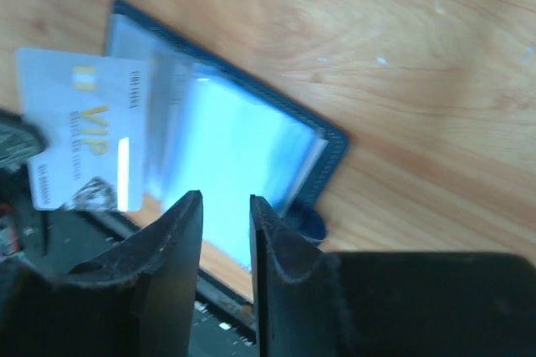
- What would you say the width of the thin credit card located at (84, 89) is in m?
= 0.047
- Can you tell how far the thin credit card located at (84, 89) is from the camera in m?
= 0.161
